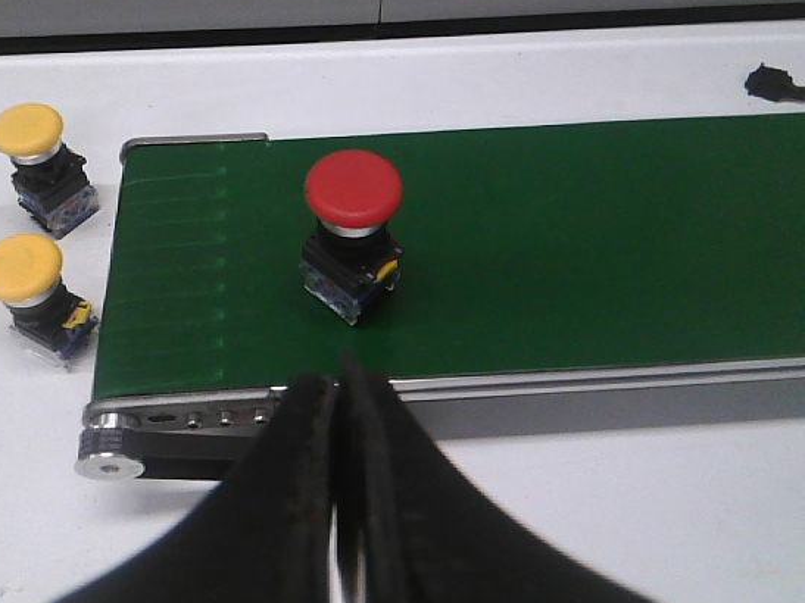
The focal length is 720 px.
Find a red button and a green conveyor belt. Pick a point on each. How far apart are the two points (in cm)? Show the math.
Red button: at (355, 184), depth: about 28.2 cm
Green conveyor belt: at (601, 243), depth: about 35.4 cm
Difference in the image plane: about 12.4 cm
Depth difference = 35.4 - 28.2 = 7.2 cm
Total distance = sqrt(difference in the image plane^2 + depth difference^2) = sqrt(12.4^2 + 7.2^2) = 14.3 cm
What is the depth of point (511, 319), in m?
0.33
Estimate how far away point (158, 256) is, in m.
0.35
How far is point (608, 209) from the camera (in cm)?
36.6
